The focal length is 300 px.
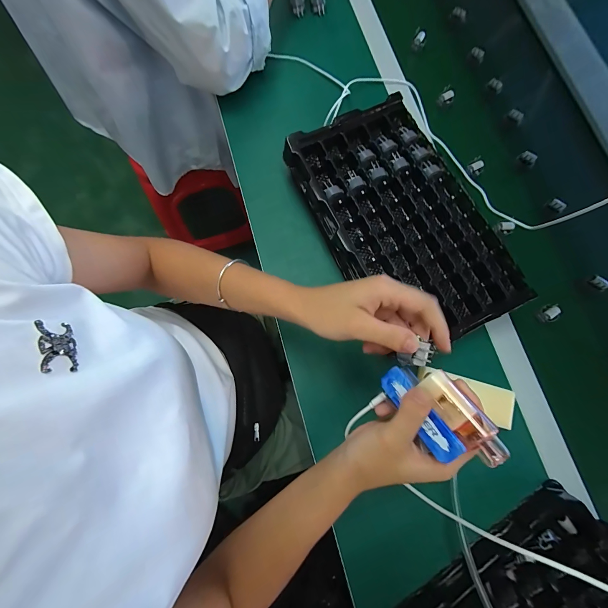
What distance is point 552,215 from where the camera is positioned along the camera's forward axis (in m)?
0.491

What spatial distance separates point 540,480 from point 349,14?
837 mm

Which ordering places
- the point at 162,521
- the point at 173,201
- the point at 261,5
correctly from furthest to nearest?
1. the point at 173,201
2. the point at 261,5
3. the point at 162,521

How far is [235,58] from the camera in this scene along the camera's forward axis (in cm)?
44.1

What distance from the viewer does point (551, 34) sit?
1044mm

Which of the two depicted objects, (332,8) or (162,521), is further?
(332,8)

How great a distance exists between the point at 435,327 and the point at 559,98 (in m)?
1.378

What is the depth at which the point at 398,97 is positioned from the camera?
448mm

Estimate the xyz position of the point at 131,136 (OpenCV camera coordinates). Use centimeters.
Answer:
(-35.2, -34.2, 60.6)

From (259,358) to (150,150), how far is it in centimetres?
50.2

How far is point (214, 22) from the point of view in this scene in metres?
0.394

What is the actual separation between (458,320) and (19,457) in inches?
16.46

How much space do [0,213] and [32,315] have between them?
7.6cm

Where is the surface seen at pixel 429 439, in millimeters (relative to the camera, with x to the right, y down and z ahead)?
(98, 106, 232)

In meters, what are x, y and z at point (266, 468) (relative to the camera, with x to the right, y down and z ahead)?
(-0.068, 0.296, 0.533)

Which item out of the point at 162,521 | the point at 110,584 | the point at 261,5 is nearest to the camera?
the point at 110,584

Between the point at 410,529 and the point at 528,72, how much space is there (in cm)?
148.7

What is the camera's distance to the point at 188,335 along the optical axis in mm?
411

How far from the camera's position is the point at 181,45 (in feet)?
1.318

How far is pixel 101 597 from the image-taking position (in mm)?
166

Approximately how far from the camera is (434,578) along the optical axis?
36.6 cm

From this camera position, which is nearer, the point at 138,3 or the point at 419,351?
the point at 419,351

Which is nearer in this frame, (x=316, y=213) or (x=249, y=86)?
(x=316, y=213)
